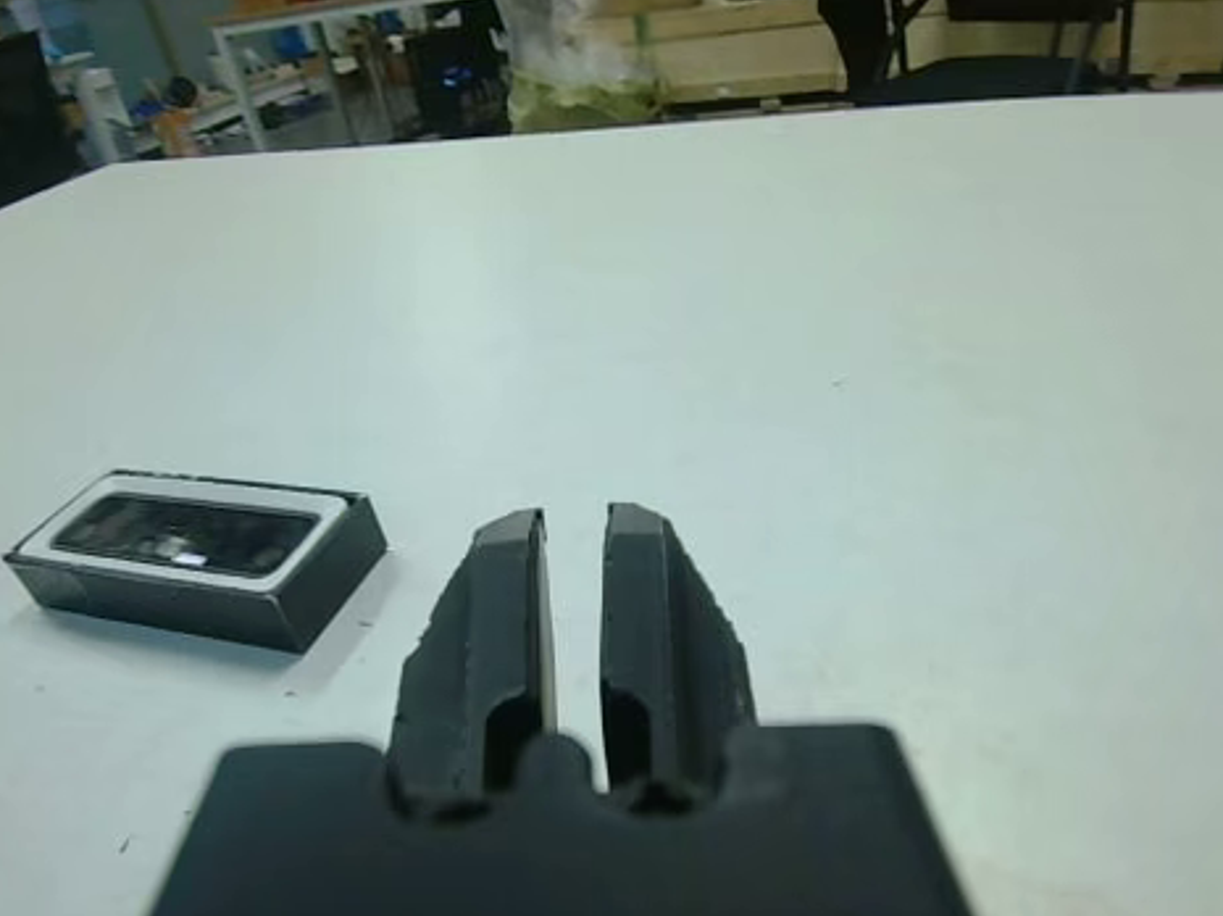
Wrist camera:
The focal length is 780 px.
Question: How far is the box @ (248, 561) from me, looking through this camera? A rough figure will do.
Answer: about 0.22 meters

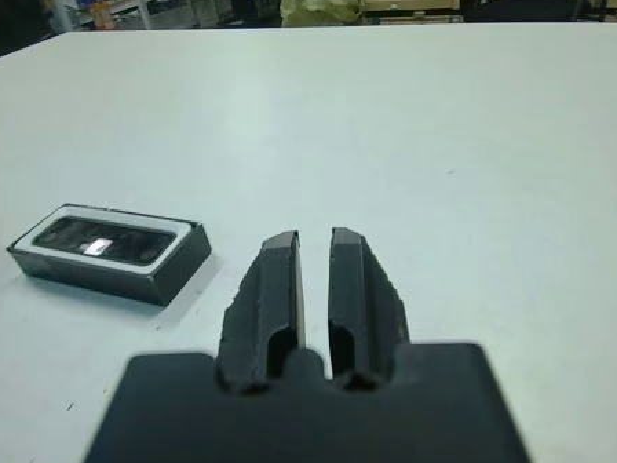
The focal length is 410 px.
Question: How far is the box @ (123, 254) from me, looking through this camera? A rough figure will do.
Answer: about 0.22 meters

